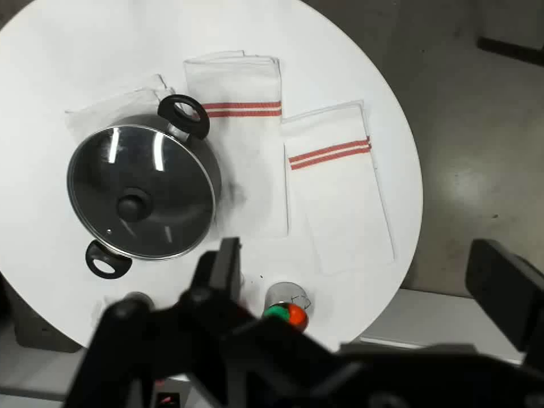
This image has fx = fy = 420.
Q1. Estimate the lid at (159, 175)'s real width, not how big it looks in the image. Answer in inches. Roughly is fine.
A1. about 9 inches

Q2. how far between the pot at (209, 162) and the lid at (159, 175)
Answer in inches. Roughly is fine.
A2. about 3 inches

